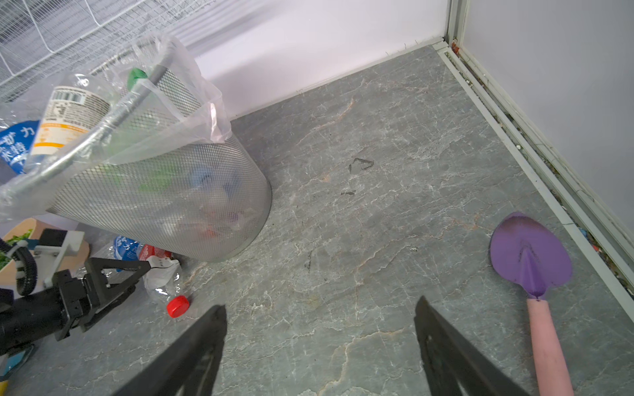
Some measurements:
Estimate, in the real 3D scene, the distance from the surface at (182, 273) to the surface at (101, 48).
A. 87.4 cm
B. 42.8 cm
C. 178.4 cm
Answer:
B.
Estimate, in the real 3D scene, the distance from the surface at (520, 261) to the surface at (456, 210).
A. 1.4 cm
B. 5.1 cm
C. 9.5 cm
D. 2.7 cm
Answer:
C.
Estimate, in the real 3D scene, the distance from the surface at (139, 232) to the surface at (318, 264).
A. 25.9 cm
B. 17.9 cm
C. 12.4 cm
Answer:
A.
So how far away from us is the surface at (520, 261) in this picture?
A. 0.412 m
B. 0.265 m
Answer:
B.
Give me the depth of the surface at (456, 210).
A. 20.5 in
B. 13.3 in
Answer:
B.
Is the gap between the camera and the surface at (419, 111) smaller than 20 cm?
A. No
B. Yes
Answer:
A.
